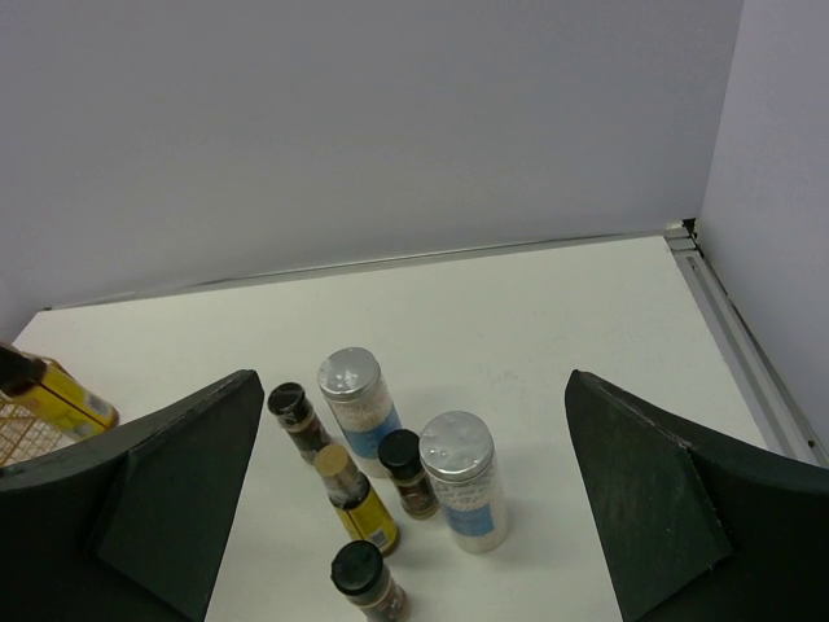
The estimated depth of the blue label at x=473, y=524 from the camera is 17 inches.
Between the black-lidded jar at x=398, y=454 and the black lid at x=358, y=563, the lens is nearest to the black lid.
